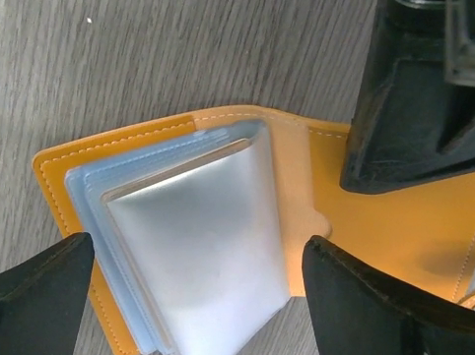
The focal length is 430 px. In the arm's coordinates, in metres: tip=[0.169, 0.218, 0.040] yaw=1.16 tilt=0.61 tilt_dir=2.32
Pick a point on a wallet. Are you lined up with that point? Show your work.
Wallet: pixel (200, 191)
Spot straight below the gripper: (191, 238)
Gap right in the image ≈ 0.003 m
Gap up in the image ≈ 0.019 m
Image right, in the arm's axes = (cos(yaw), sin(yaw)) = (cos(1.16), sin(1.16)) = (0.399, 0.917)
Image up, in the arm's axes = (-sin(yaw), cos(yaw)) = (-0.917, 0.399)
Move = gap right * image right + gap up * image up = 0.003 * (0.399, 0.917) + 0.019 * (-0.917, 0.399) = (-0.016, 0.010) m
Target = tip + move = (0.169, 0.218) + (-0.016, 0.010) = (0.153, 0.228) m
Distance to move = sqrt((-0.016)^2 + 0.010^2) = 0.019 m
Lined up (within 0.02 m)? 0.019 < 0.02, so yes
